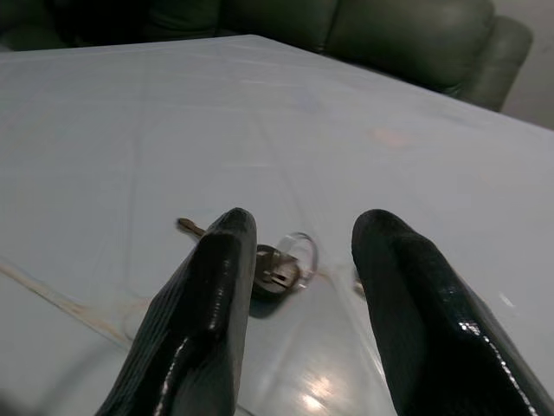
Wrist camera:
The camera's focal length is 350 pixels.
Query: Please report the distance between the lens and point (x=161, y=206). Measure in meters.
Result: approx. 0.201m
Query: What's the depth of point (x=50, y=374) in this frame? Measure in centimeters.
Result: approx. 11.7cm
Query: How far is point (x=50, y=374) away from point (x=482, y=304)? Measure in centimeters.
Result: approx. 13.3cm
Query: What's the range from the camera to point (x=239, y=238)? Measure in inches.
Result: approx. 3.1in
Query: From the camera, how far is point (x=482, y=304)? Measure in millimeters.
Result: approx. 62mm
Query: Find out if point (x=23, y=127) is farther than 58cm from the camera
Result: no
